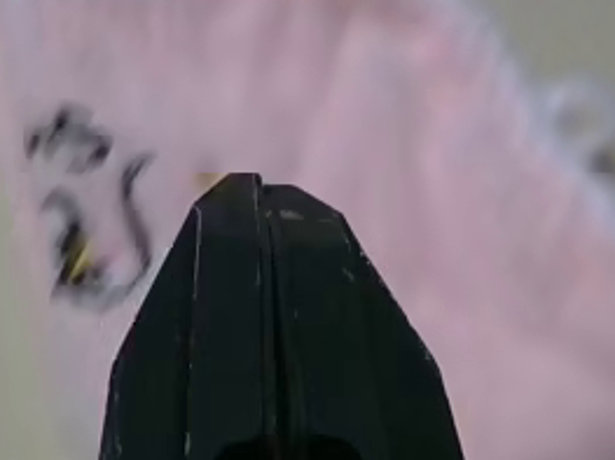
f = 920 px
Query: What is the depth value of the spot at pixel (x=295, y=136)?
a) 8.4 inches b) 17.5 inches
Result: a)
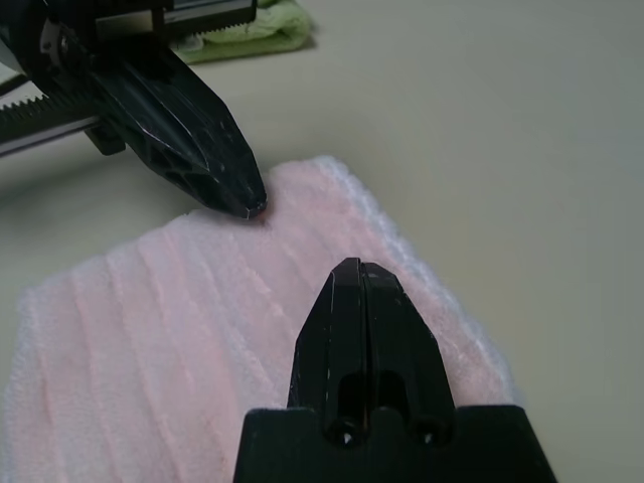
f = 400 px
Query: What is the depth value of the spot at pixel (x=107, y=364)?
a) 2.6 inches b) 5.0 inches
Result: b)
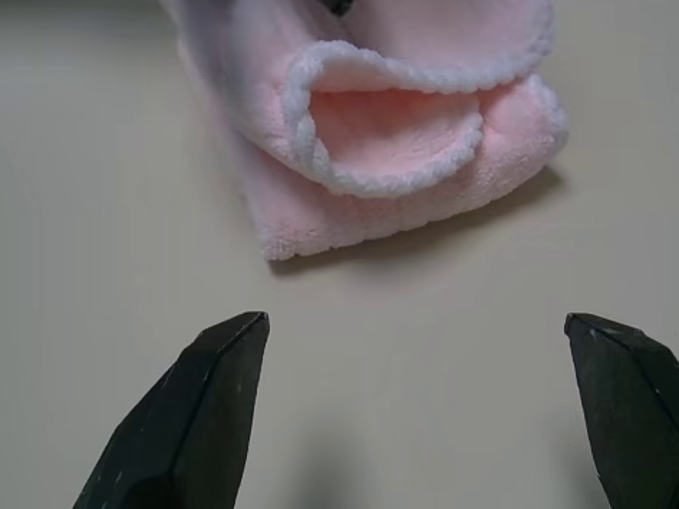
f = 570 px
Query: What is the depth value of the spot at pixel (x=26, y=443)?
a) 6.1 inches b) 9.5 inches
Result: a)
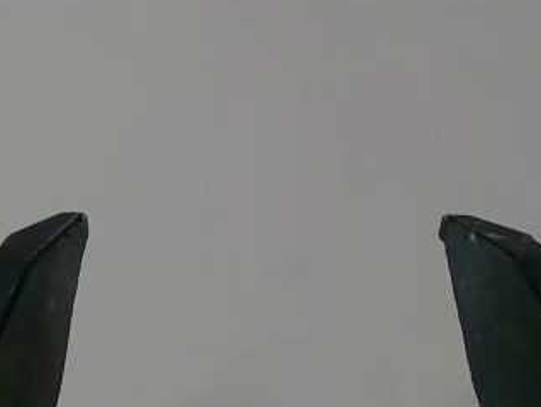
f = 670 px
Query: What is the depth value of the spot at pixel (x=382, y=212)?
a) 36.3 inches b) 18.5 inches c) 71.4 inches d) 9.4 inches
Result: d)
